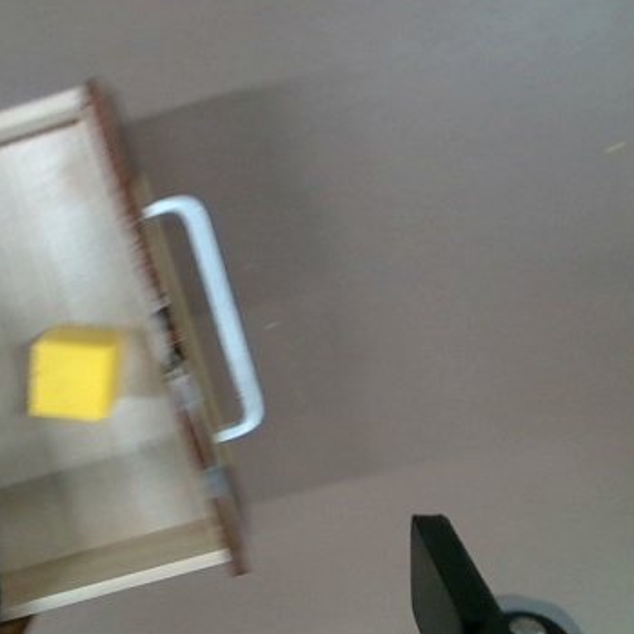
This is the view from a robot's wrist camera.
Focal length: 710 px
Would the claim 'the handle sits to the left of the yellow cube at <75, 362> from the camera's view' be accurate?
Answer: no
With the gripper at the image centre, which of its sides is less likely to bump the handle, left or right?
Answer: right
